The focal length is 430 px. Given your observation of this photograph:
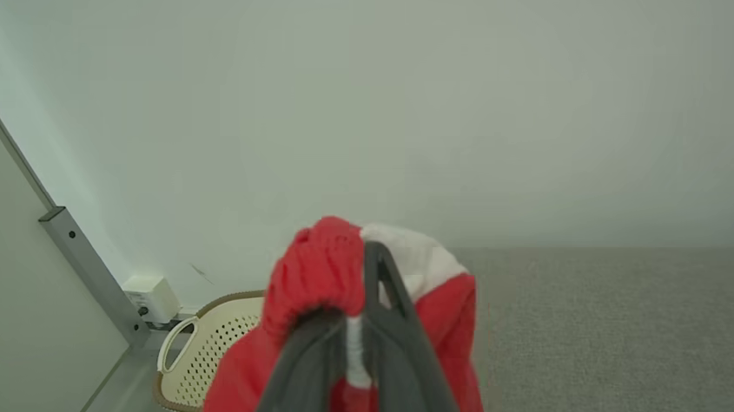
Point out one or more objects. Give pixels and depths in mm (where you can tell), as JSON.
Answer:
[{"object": "cream perforated basket", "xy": [210, 340]}, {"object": "plain pale wall", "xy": [402, 70], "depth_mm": 426}, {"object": "grey metal rail", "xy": [94, 274], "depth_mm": 668}, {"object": "red garment", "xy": [314, 270]}]

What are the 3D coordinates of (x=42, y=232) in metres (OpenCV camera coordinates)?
(-0.494, 0.041, 0.610)

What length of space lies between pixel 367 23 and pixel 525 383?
33.5 cm

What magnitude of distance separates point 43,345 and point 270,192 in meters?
0.441

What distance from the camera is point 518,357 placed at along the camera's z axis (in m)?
0.277

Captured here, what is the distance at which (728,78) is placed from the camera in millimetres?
366

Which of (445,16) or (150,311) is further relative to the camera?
(150,311)

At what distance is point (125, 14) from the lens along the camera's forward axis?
18.07 inches

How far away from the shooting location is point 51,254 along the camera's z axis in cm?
62.1

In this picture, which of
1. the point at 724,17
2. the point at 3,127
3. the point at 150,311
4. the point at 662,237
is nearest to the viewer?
the point at 724,17

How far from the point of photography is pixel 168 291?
686 mm

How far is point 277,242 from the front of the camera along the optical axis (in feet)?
1.894

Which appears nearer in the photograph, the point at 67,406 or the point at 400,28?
the point at 400,28

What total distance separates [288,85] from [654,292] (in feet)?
1.245

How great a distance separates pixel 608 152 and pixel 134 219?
24.29 inches

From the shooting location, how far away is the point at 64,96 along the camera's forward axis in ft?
1.756

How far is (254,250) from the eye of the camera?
591mm

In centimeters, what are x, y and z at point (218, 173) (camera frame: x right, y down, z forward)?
(-19.3, -4.3, 53.8)
